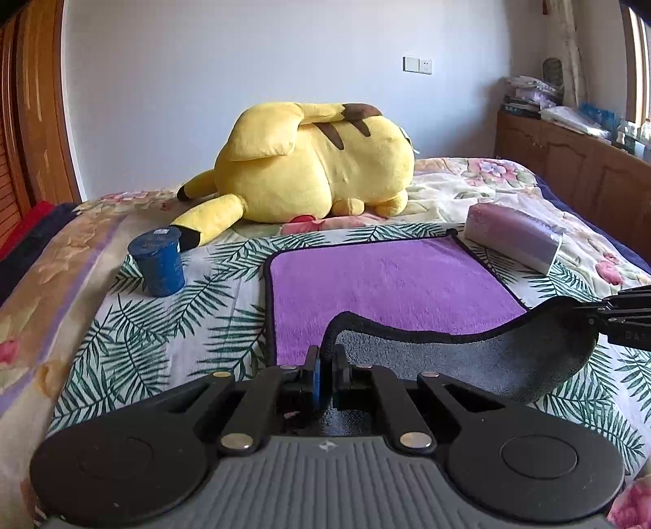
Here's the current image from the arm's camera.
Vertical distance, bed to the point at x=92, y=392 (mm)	0
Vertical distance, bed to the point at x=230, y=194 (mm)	50
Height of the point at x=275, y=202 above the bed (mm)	30
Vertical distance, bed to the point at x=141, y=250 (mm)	61
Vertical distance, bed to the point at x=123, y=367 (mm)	0
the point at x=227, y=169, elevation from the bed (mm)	89
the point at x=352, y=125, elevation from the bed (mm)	146
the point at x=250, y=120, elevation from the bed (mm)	167
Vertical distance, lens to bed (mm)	198
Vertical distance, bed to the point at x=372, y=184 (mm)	42
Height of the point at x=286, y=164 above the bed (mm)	89
